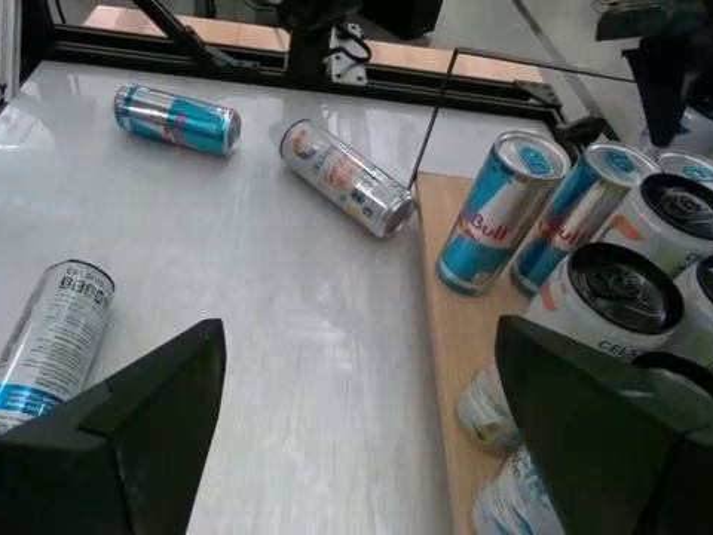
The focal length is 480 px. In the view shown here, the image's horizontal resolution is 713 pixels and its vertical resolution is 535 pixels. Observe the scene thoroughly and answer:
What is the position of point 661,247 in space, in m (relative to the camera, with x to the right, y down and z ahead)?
(0.169, -0.011, 0.280)

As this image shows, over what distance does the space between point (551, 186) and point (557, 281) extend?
112 mm

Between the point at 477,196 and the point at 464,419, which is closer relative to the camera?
the point at 464,419

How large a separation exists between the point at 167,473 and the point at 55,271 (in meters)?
0.337

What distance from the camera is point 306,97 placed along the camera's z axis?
671 millimetres

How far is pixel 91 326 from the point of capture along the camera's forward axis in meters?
0.337

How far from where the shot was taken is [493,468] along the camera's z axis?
32.6cm

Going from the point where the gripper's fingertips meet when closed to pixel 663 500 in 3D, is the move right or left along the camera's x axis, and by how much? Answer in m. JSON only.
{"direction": "right", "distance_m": 0.039}

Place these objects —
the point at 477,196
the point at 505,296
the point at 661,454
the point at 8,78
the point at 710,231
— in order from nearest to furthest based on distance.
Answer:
1. the point at 661,454
2. the point at 710,231
3. the point at 477,196
4. the point at 505,296
5. the point at 8,78

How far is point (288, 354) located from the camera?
1.318 feet

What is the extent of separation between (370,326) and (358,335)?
15mm

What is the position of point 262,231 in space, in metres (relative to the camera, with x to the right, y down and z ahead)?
(-0.098, -0.038, 0.488)

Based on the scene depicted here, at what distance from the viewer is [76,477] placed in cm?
5.0

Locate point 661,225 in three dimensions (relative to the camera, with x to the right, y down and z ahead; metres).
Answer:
(0.169, -0.024, 0.280)

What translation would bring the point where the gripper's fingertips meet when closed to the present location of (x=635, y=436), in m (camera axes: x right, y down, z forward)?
(0.038, 0.005, -0.040)

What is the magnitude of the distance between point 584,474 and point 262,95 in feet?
2.152

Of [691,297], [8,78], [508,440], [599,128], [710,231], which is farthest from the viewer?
[599,128]

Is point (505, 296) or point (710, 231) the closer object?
point (710, 231)

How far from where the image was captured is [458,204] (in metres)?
0.502

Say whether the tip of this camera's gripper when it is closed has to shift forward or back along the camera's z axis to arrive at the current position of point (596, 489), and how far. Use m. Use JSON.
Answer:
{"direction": "back", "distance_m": 0.031}

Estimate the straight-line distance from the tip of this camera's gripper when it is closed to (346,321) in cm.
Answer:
32.7

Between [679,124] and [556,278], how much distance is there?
23.2cm

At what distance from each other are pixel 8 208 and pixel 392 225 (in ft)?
1.256

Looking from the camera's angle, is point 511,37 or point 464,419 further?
point 511,37

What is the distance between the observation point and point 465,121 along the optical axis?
0.707 meters

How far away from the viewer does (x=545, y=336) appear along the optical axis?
0.315 feet

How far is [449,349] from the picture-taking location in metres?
0.383
